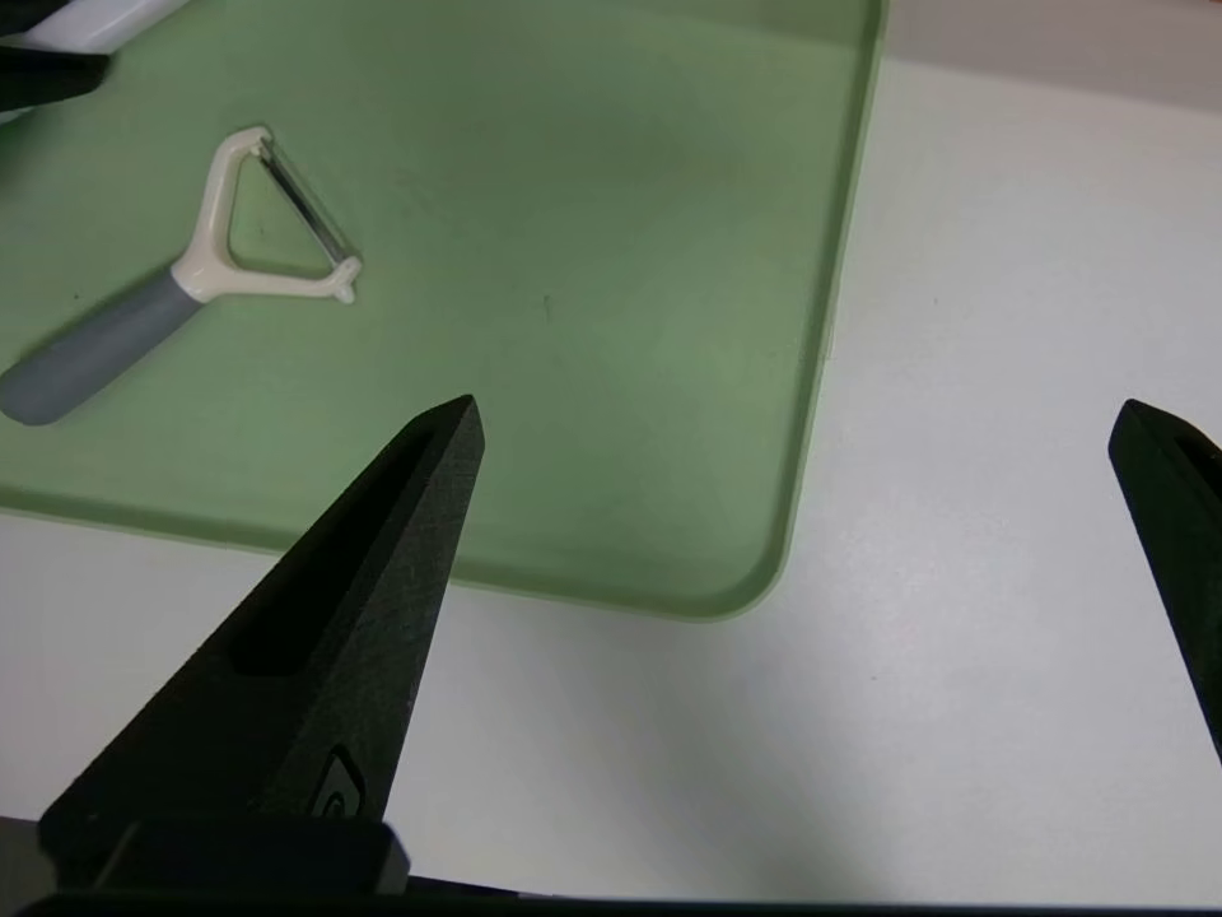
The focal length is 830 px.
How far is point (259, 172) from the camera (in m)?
0.312
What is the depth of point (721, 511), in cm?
33.6
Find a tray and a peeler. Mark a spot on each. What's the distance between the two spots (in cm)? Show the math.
Tray: pixel (577, 157), depth ≈ 31.3 cm
Peeler: pixel (89, 354), depth ≈ 30.4 cm
Offset in the image plane ≈ 19.5 cm
Depth offset = 31.3 − 30.4 = 0.9 cm
Straight-line distance = √(offset in the image plane² + depth offset²) = √(19.5² + 0.9²) = 19.5 cm
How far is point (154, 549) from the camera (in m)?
0.336
